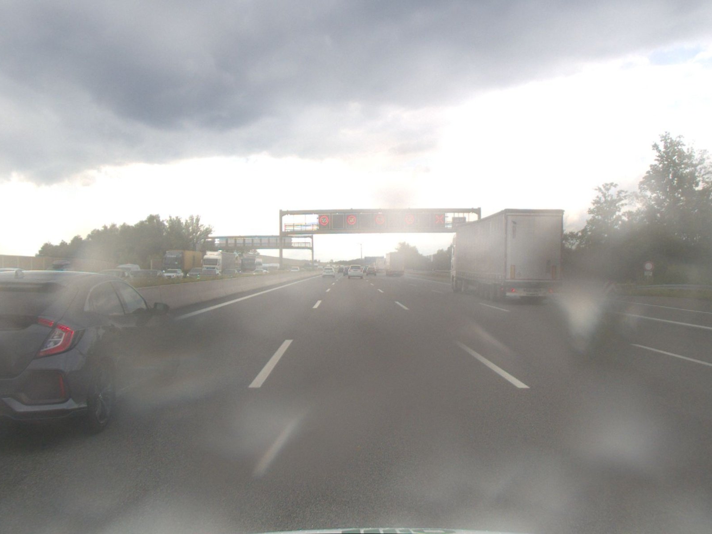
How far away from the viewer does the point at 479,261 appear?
123 ft

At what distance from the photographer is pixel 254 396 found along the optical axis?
8523 mm

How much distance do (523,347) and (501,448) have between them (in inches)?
316

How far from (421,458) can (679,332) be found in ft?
46.9

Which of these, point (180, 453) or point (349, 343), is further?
point (349, 343)

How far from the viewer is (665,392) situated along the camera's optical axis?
29.7 feet

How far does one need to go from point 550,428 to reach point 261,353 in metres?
7.00

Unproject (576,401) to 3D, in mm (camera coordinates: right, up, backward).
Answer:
(2564, -1491, -8349)

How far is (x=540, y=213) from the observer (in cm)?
3015

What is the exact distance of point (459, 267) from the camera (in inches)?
1731

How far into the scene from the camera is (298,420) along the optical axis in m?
7.25

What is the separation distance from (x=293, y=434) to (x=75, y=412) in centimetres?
190

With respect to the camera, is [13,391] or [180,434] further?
[180,434]

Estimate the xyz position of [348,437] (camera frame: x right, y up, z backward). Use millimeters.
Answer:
(-73, -1504, -6648)

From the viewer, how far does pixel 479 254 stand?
124 feet

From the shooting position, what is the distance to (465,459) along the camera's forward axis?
5.88 meters

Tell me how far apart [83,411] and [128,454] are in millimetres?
548

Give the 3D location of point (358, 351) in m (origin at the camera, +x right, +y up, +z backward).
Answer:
(0.03, -1.46, -13.04)

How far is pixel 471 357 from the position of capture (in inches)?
495

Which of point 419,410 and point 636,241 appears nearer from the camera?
point 419,410

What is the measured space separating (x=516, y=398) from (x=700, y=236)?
64.4 m

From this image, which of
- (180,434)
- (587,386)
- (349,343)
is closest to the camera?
(180,434)

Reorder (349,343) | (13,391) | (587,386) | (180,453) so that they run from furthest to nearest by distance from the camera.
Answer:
(349,343)
(587,386)
(180,453)
(13,391)
